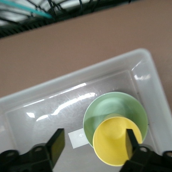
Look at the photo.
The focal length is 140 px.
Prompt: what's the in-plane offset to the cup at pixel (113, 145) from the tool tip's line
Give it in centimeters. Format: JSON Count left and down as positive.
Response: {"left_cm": -2.8, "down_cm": 5.0}

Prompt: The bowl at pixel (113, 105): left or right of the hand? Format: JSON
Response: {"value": "right"}

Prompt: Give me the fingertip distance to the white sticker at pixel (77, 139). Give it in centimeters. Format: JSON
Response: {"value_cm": 15.0}

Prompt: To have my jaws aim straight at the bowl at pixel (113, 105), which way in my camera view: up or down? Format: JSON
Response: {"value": "up"}

